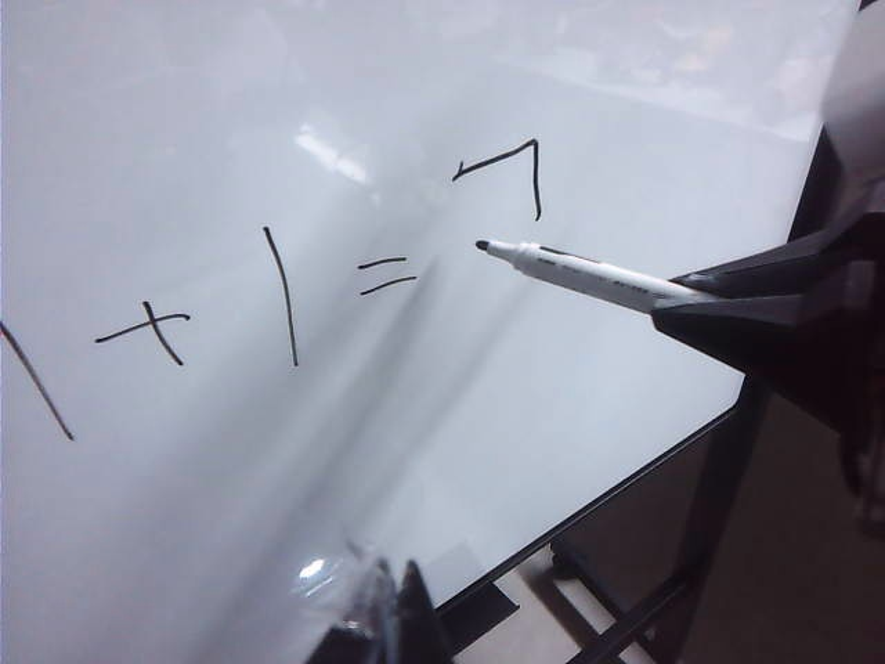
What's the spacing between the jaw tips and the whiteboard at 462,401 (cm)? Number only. 28.6
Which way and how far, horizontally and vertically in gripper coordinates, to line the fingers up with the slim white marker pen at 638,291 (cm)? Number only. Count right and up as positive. 8.3, -3.0
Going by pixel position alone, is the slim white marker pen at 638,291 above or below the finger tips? above
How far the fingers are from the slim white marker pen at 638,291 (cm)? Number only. 19.2
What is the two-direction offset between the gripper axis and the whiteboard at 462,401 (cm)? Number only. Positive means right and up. 1.2, -14.1
